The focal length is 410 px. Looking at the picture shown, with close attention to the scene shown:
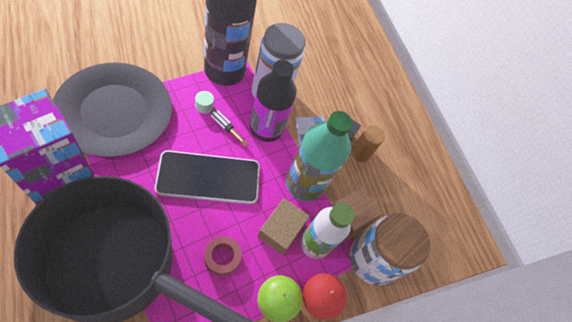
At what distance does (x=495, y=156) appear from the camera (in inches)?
30.37

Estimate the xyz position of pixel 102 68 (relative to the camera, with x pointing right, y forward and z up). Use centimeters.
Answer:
(-30.9, 68.2, 15.6)

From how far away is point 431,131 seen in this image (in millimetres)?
776

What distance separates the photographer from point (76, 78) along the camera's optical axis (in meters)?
0.66

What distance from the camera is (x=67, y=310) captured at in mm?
518

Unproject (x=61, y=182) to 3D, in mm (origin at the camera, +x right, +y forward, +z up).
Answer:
(-273, 494, -26)

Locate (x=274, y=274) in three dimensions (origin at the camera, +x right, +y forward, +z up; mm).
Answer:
(-16, 594, -166)

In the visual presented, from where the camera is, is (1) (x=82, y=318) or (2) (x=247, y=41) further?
(2) (x=247, y=41)

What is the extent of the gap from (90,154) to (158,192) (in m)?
0.12

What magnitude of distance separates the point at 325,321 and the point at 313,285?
6.9 centimetres

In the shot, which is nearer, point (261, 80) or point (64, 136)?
point (64, 136)

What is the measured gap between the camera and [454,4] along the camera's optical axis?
0.80 m

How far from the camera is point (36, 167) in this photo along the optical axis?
44.1cm

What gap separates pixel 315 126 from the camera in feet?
1.82

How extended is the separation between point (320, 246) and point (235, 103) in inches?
11.90

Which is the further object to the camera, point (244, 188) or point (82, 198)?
point (244, 188)

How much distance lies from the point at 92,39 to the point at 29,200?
1.016 ft

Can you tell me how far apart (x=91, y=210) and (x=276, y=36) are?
1.225ft

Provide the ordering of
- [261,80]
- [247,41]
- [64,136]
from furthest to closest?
[247,41]
[261,80]
[64,136]

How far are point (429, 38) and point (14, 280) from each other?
2.828 feet

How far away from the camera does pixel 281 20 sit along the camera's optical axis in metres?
0.83

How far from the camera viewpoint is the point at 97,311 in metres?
0.52

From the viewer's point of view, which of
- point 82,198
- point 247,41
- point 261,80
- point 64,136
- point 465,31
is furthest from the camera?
point 465,31
